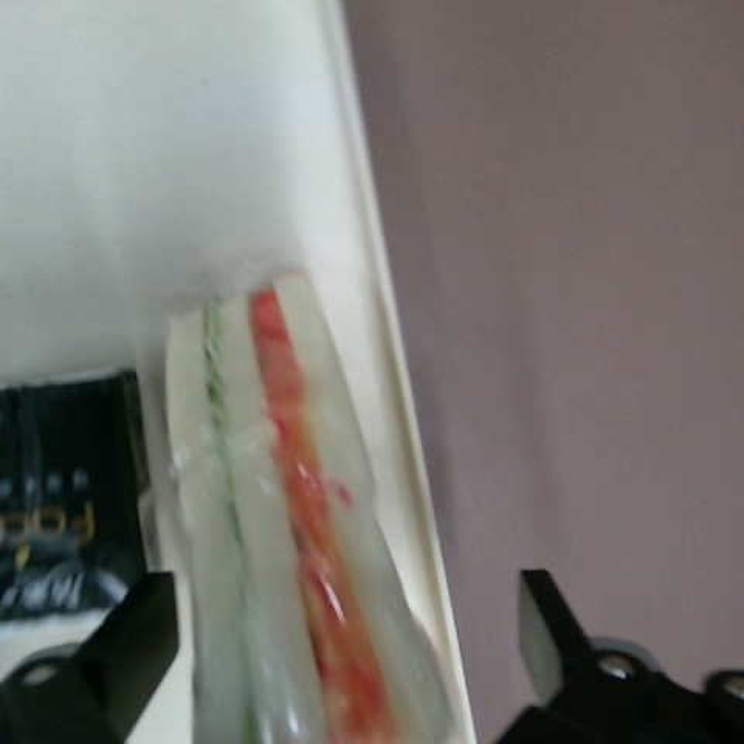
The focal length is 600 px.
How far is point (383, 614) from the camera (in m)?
0.148
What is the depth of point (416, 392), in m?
0.215
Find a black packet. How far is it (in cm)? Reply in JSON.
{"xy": [37, 464], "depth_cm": 16.7}
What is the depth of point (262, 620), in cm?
13.7
